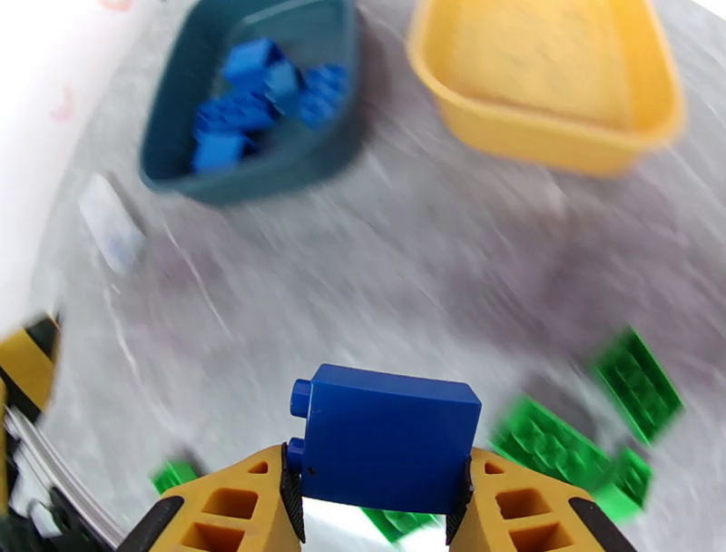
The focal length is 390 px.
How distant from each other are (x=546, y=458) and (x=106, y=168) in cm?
46.9

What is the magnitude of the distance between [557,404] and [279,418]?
16.8cm

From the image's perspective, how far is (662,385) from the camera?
0.507 ft

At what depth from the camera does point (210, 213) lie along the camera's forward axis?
0.271m

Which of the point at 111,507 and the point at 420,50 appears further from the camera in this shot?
the point at 111,507

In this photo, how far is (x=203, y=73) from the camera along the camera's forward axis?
284mm

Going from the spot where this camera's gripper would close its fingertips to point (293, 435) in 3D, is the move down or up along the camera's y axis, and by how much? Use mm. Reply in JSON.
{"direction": "down", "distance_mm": 49}

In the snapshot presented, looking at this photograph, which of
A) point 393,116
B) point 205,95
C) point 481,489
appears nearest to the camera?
point 481,489

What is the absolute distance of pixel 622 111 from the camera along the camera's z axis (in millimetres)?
204

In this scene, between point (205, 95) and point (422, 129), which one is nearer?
point (422, 129)

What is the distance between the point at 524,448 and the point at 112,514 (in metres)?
0.370

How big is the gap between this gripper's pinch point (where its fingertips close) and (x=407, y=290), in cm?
14.1

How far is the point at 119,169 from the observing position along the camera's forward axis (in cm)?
32.1

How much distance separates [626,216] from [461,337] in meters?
0.131

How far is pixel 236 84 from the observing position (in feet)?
0.872

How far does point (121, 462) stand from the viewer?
0.826 ft

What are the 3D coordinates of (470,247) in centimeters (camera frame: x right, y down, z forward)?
(5.7, -1.8, 21.9)

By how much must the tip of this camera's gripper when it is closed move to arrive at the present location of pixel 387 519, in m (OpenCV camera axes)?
(0.006, 0.084, 0.089)

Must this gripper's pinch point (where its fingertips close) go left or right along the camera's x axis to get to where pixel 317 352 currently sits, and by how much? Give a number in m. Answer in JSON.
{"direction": "left", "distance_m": 0.036}

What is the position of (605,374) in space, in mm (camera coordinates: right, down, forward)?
(122, 50, 167)

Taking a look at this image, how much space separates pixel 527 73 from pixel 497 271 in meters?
0.148

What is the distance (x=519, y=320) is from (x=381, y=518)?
0.135 metres

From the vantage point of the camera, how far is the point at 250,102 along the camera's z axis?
10.07 inches

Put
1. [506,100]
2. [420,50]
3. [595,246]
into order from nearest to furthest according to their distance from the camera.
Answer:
1. [420,50]
2. [595,246]
3. [506,100]

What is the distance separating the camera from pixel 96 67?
0.400 metres

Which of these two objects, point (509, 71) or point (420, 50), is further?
point (509, 71)

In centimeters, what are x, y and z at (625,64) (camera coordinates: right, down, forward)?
(19.5, -16.4, 20.6)
